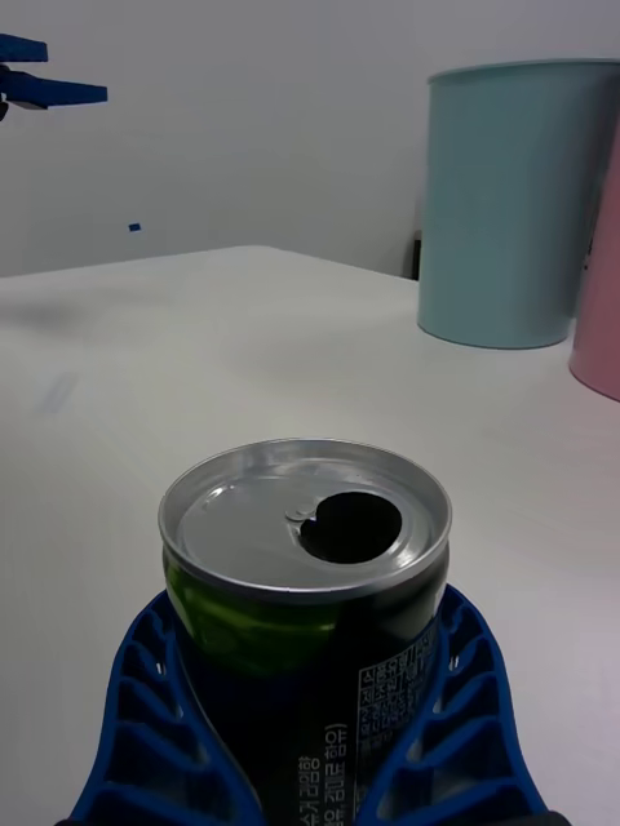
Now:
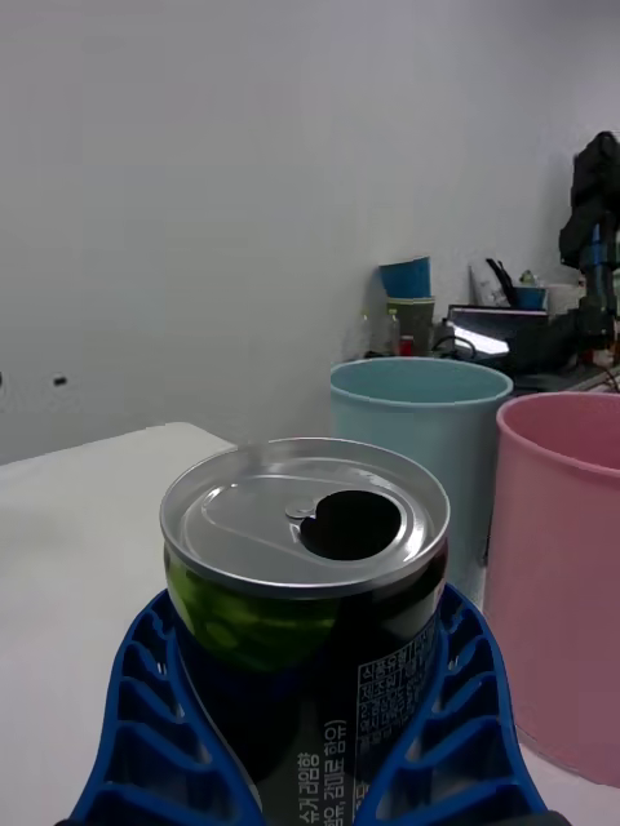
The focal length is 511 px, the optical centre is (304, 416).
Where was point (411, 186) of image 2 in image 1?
[499, 29]
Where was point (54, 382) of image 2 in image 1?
[129, 228]
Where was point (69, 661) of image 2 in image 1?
[177, 354]
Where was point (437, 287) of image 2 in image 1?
hidden
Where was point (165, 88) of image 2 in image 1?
out of view
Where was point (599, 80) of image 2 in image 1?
out of view
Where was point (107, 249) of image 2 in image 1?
[178, 86]
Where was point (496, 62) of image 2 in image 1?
out of view
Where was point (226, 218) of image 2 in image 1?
[298, 58]
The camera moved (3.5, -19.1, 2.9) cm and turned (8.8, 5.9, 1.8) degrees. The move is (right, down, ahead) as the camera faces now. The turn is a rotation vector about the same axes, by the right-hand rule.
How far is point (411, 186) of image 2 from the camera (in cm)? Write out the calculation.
Same point in image 1: (499, 29)
Lens distortion: too large to triangulate
Estimated depth: about 205.2 cm
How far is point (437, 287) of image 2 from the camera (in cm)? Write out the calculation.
Same point in image 1: hidden, so can't triangulate
Estimated depth: about 231.8 cm
